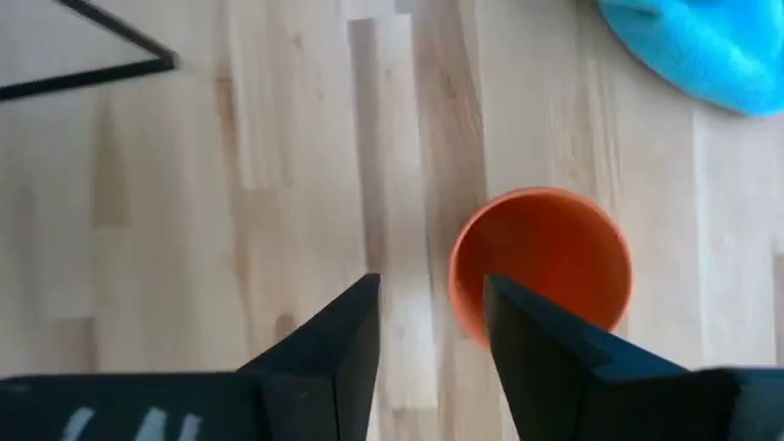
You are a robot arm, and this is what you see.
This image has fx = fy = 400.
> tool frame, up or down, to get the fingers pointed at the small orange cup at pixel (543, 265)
Down
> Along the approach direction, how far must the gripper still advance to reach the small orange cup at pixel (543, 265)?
12.7 cm
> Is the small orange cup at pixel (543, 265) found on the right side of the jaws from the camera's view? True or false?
True
